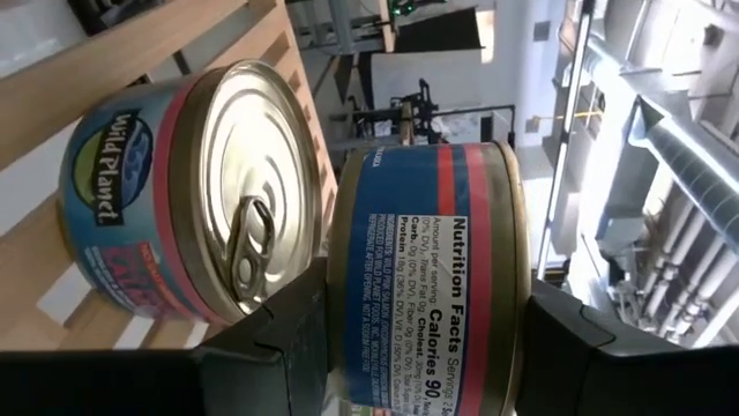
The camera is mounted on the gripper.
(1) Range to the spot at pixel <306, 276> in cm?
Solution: It's roughly 9.0 centimeters from the lens.
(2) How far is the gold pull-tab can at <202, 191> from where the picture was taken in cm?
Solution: 9.2 centimeters, roughly.
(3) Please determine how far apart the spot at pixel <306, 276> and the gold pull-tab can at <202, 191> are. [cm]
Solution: 3.3 centimeters or so.
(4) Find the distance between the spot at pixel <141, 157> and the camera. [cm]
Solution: The camera is 9.3 centimeters from the spot at pixel <141, 157>.
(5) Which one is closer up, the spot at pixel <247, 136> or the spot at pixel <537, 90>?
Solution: Going with the spot at pixel <247, 136>.
